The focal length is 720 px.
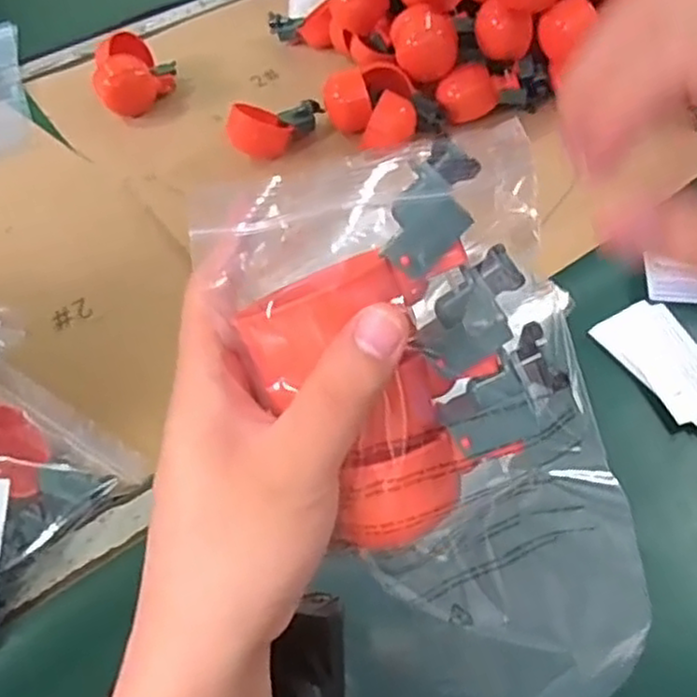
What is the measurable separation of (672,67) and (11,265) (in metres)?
0.632

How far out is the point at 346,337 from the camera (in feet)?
0.725

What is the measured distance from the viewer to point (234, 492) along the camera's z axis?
22.7 centimetres

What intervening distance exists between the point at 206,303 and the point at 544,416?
12.9 cm

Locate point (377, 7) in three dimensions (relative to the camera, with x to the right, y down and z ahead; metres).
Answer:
(0.032, -0.370, 0.766)

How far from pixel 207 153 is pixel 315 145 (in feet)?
0.367

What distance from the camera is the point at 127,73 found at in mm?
789

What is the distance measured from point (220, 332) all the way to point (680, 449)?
0.373 metres

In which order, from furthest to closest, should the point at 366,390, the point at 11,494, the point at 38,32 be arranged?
the point at 38,32, the point at 11,494, the point at 366,390

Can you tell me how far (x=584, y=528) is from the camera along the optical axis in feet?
0.928

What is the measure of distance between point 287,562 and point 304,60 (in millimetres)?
741

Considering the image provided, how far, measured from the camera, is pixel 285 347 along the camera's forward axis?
0.807 ft

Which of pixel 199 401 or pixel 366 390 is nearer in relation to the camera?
pixel 366 390

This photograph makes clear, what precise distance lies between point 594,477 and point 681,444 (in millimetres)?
257

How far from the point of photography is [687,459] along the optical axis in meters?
0.494

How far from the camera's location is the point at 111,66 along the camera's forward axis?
0.791 metres

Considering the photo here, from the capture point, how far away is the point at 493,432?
0.262 meters

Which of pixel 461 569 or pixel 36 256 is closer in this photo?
pixel 461 569

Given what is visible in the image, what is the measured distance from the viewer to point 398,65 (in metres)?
0.711

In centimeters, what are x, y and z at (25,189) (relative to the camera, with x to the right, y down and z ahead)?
(-32.8, -16.3, 74.6)

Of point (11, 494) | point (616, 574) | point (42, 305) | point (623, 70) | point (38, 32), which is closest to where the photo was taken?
point (623, 70)

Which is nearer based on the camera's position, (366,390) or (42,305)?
(366,390)

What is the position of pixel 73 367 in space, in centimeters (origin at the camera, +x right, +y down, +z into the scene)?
(-22.9, 1.5, 61.7)
